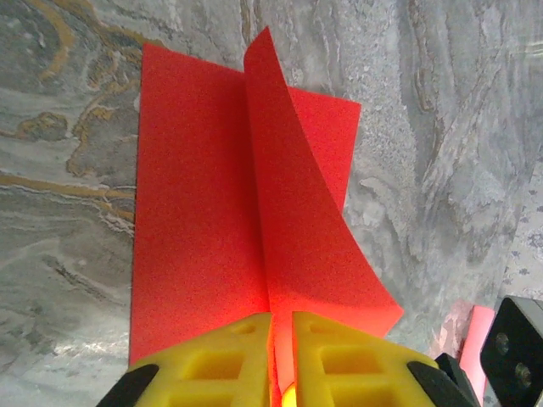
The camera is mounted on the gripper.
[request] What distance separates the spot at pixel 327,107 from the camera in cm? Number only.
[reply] 14.4
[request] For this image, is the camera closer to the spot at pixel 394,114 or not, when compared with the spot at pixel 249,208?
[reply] No
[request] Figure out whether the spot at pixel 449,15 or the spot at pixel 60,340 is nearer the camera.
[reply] spot at pixel 60,340
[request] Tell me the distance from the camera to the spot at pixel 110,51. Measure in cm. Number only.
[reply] 8.3
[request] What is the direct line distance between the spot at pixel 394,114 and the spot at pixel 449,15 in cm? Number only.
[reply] 8.6
